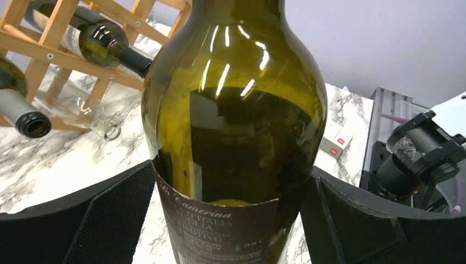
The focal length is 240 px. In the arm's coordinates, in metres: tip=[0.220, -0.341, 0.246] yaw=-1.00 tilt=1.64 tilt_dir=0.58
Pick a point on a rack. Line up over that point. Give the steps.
Rack: at (23, 41)
Going straight down, the gripper lands: below the image
Offset right in the image ~ -0.254 m
Offset up in the image ~ 0.200 m
Image right, in the arm's axes = (cos(yaw), sin(yaw)) = (cos(-1.00), sin(-1.00)) = (0.540, -0.841)
Image up, in the arm's axes = (-sin(yaw), cos(yaw)) = (0.841, 0.540)
Move = offset right * image right + offset up * image up = -0.254 * (0.540, -0.841) + 0.200 * (0.841, 0.540) = (0.031, 0.322) m
Target = tip + move = (0.220, -0.341) + (0.031, 0.322) = (0.251, -0.019) m
Length of the move = sqrt(0.031**2 + 0.322**2) = 0.323 m
Lined up to begin with (within 0.02 m)? 0.323 >= 0.02, so no
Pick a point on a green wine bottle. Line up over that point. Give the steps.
Green wine bottle: at (94, 38)
Going straight down, the gripper lands: below the image
Offset right in the image ~ -0.195 m
Offset up in the image ~ 0.255 m
Image right, in the arm's axes = (cos(yaw), sin(yaw)) = (cos(-1.00), sin(-1.00)) = (0.540, -0.841)
Image up, in the arm's axes = (-sin(yaw), cos(yaw)) = (0.841, 0.540)
Move = offset right * image right + offset up * image up = -0.195 * (0.540, -0.841) + 0.255 * (0.841, 0.540) = (0.109, 0.302) m
Target = tip + move = (0.220, -0.341) + (0.109, 0.302) = (0.329, -0.039) m
Length of the move = sqrt(0.109**2 + 0.302**2) = 0.321 m
Lined up to begin with (within 0.02 m)? 0.321 >= 0.02, so no
